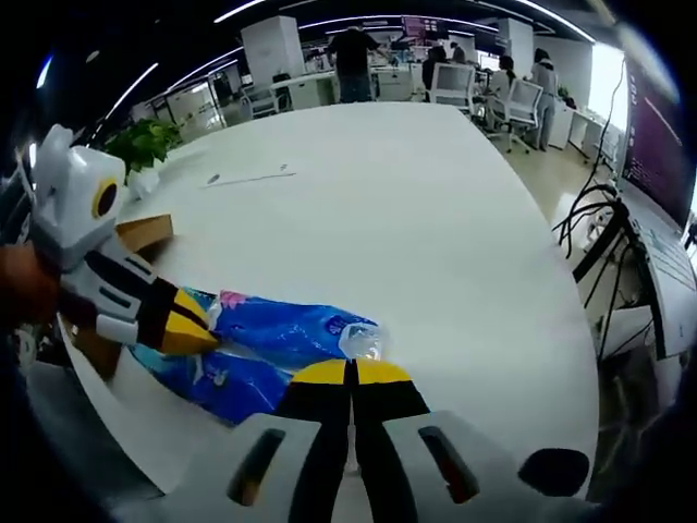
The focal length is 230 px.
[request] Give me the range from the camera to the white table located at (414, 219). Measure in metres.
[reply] 0.293
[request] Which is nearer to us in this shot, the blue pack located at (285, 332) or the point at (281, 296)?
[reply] blue pack located at (285, 332)
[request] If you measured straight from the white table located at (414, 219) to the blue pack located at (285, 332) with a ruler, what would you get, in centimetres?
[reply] 22.5
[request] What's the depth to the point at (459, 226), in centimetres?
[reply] 27.6
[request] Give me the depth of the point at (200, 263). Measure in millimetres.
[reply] 297
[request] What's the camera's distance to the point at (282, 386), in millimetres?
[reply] 110
